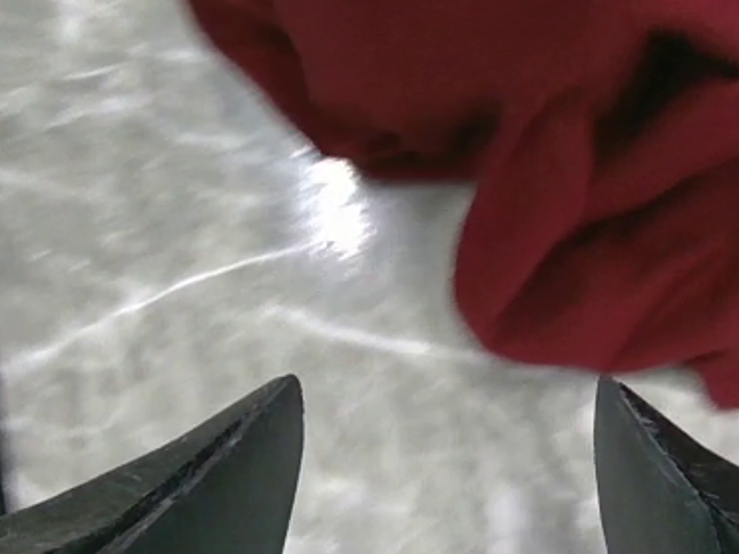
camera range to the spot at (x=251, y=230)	27.7 cm.
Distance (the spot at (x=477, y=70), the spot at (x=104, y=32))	16.7 cm.
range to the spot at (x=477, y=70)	18.6 cm.
